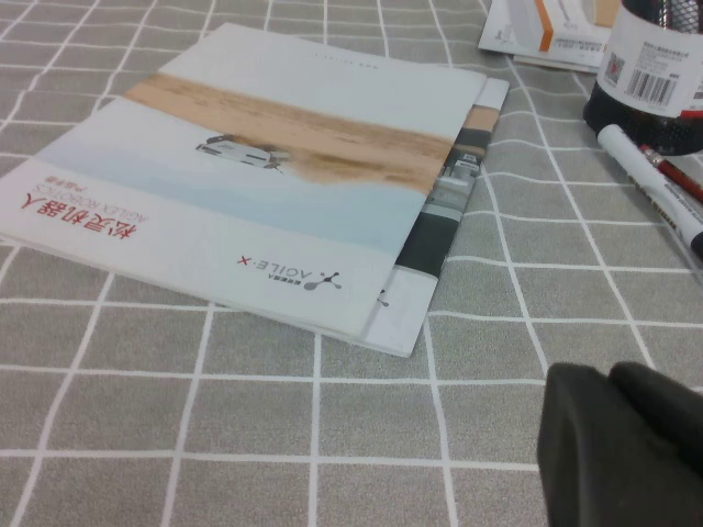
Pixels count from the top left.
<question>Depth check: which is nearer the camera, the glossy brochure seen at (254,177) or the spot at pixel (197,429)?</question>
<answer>The spot at pixel (197,429) is nearer.</answer>
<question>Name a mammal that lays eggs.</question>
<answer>The platypus</answer>
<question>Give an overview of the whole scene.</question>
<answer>Two printed brochures lie overlapping on a grey surface with a white grid. A labelled black container, a white marker and a red pen or pencil are at the right, with a white and orange item near the top edge. Part of a dark gripper shows in the lower right corner.</answer>
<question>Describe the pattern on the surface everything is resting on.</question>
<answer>White grid lines on grey</answer>
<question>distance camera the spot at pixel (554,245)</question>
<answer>The camera is 348 mm from the spot at pixel (554,245).</answer>
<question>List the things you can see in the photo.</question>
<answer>There are two overlapping brochures, a white marker, a red pen or pencil, a black container with a white label, a partly visible white and orange item at the back, and a dark gripper part.</answer>
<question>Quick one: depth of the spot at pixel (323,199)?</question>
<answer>About 361 mm from the camera.</answer>
